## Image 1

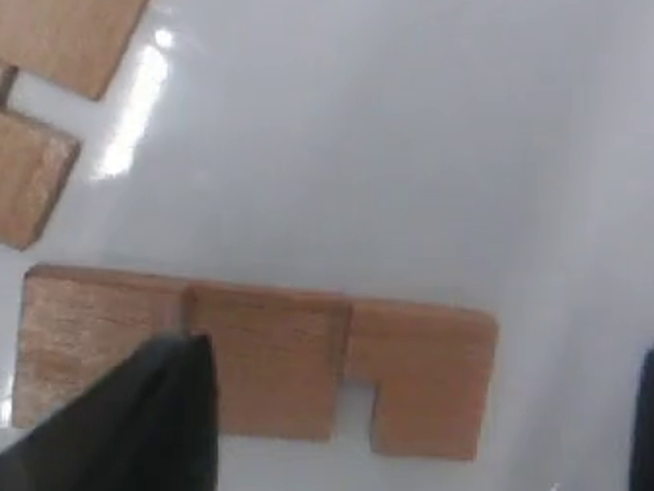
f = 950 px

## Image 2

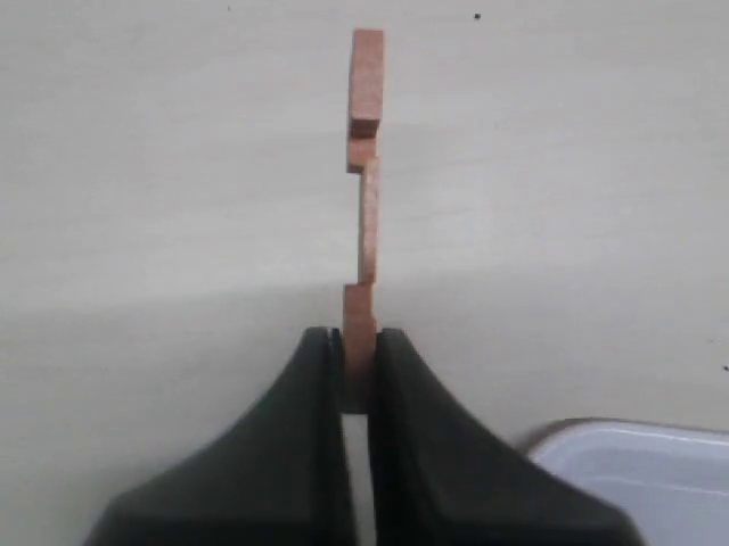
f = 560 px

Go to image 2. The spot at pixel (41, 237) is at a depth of 6.8 inches.
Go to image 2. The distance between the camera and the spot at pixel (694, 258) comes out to 6.6 inches.
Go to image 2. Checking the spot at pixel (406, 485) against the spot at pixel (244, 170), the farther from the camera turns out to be the spot at pixel (244, 170).
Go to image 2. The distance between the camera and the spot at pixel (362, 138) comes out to 4.4 inches.
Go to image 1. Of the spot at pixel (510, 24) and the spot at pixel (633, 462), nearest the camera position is the spot at pixel (633, 462).
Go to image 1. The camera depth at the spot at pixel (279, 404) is 6.3 inches.
